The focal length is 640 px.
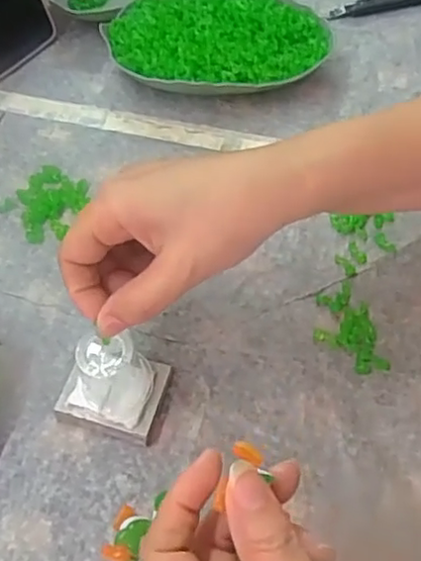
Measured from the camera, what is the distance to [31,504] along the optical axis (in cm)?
31.2

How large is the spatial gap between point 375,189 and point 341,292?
83mm

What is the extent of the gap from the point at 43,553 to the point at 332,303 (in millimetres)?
192

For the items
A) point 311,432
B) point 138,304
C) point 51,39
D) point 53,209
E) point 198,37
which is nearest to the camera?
point 138,304

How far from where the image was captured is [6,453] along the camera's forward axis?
0.327 meters

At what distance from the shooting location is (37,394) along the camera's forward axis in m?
0.343

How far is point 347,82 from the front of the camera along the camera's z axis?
46.9 centimetres

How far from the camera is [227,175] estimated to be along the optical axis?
271 mm

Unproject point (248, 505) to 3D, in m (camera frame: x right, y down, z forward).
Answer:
(0.012, 0.073, 0.221)

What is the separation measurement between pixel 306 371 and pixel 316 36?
0.844ft

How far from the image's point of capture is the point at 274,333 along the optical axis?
357 mm

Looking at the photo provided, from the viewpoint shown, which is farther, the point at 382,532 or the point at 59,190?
the point at 59,190

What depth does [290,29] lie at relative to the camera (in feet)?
1.518

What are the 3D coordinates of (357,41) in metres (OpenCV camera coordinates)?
(0.115, -0.188, 0.494)

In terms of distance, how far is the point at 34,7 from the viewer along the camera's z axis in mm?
497

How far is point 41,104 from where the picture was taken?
47.1cm

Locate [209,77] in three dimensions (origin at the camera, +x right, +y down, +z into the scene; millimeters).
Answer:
(-1, -145, 446)

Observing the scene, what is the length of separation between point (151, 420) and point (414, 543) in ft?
0.424

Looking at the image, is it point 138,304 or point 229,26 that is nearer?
point 138,304

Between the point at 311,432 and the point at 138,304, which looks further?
the point at 311,432

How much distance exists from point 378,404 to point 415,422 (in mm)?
19

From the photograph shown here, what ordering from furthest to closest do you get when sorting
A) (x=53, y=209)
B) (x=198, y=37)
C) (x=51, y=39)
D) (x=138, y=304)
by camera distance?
(x=51, y=39) > (x=198, y=37) > (x=53, y=209) > (x=138, y=304)

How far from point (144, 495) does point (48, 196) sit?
19.9 centimetres
